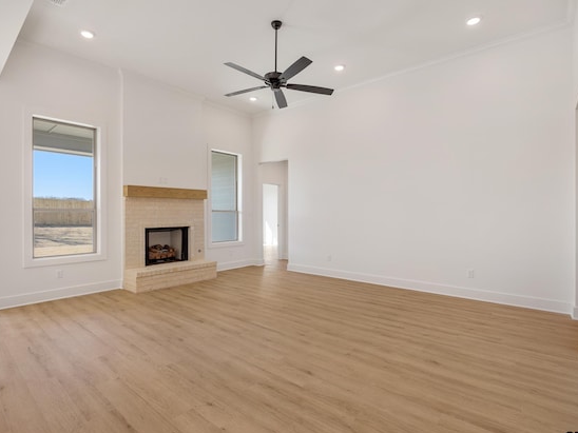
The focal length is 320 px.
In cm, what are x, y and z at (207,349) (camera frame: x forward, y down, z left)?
(292, 122, 76)

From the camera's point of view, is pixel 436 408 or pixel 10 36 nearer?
pixel 436 408

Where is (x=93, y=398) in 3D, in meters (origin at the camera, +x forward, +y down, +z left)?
(2.11, 1.23, 1.32)

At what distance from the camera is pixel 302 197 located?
22.1 feet

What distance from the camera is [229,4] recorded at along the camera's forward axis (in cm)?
356

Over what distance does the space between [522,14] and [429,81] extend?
54.1 inches

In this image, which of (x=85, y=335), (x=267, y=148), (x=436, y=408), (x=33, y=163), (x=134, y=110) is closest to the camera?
(x=436, y=408)

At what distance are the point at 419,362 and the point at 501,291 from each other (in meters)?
2.56

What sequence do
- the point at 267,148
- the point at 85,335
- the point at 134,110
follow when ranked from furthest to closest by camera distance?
the point at 267,148 > the point at 134,110 > the point at 85,335

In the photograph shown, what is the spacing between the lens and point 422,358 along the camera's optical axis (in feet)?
9.08

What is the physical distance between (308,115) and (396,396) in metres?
5.54

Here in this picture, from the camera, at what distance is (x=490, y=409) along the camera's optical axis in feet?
6.75

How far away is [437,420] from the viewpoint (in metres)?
1.94

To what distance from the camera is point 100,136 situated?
506 cm

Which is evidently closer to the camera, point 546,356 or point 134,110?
point 546,356

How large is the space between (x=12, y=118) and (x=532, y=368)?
252 inches

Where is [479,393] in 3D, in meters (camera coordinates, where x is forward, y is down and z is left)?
(2.24, 1.21, -1.30)

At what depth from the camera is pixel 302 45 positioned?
177 inches

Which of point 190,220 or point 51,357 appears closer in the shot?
point 51,357

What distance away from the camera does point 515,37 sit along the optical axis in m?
4.31

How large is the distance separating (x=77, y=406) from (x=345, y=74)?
551cm

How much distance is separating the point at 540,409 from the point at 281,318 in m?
2.41

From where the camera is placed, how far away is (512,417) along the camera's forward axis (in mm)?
1976
